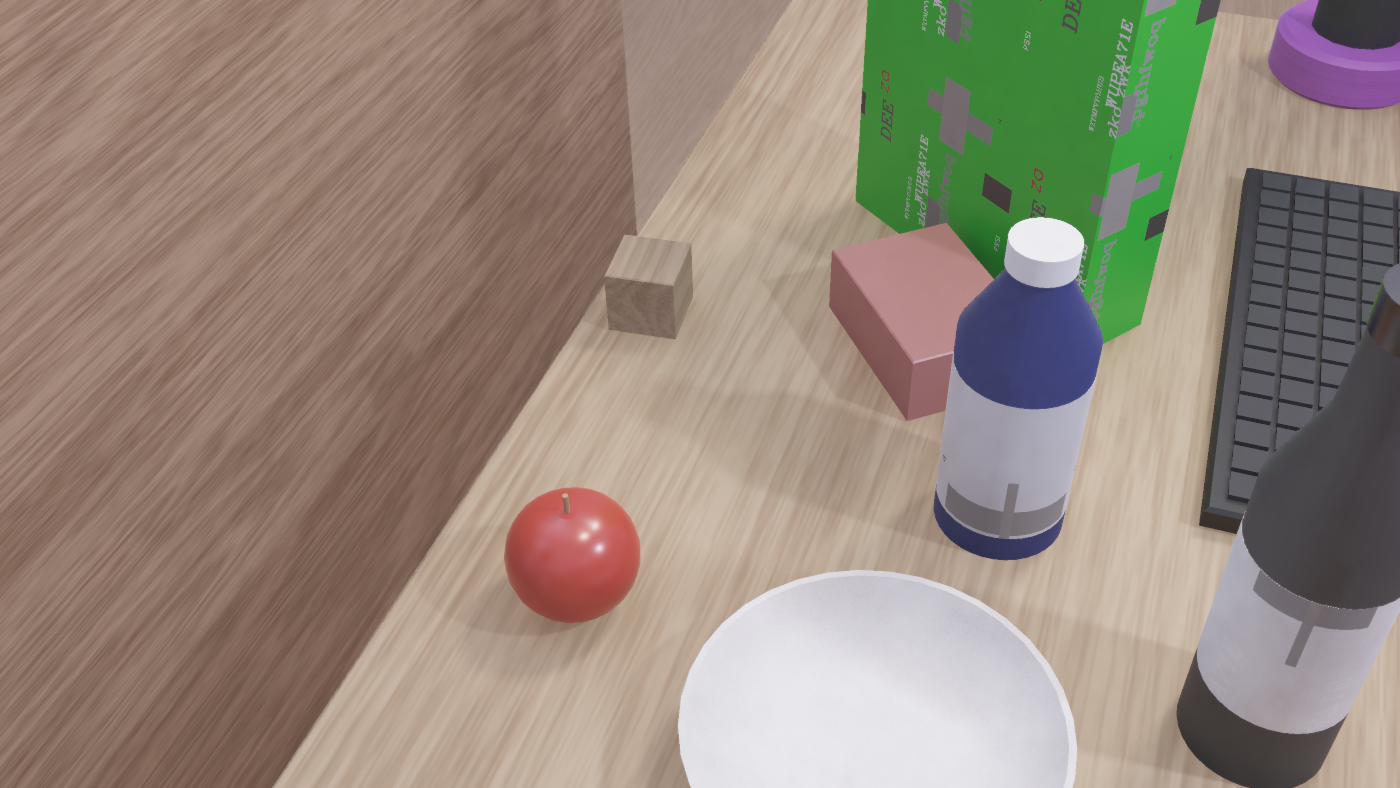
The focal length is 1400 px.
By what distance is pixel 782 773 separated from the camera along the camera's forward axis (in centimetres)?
56.6

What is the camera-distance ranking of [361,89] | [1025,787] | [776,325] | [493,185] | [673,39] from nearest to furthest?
[1025,787]
[776,325]
[361,89]
[493,185]
[673,39]

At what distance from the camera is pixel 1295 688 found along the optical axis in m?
0.514

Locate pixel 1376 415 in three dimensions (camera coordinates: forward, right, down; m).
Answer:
(0.444, 0.215, 0.007)

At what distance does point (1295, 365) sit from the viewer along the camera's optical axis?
71.9cm

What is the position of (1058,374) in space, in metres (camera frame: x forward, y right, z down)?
(0.574, 0.147, -0.008)

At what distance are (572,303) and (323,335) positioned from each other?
1.342 feet

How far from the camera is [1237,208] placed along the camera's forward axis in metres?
0.850

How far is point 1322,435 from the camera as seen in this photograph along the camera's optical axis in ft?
1.524

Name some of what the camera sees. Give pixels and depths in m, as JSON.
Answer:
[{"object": "bottle", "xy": [1018, 398], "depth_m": 0.582}]

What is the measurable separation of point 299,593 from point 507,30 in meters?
0.429

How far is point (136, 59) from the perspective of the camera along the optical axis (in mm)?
664

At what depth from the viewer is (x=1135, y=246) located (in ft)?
2.365

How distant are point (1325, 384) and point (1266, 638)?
250 mm

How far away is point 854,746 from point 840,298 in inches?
10.91

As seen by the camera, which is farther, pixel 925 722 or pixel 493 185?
pixel 493 185

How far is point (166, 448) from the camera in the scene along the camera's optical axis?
2.461 ft

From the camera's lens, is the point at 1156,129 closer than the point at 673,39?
Yes
